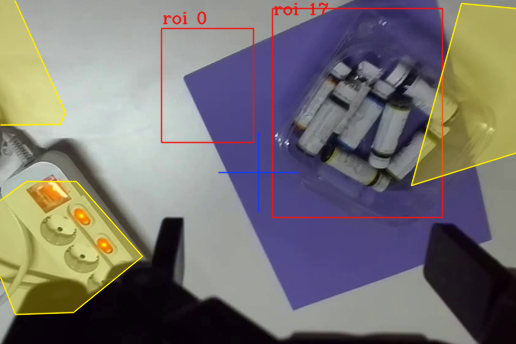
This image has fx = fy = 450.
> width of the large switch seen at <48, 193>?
0.036 metres
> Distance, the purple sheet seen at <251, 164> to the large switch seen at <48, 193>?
0.220 metres
